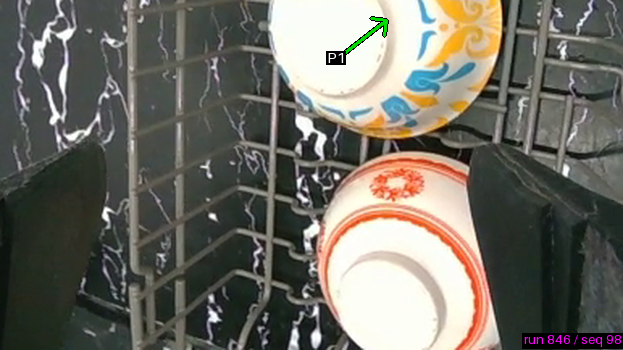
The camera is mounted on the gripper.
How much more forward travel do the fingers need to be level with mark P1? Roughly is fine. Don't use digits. four inches
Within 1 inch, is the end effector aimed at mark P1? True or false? false
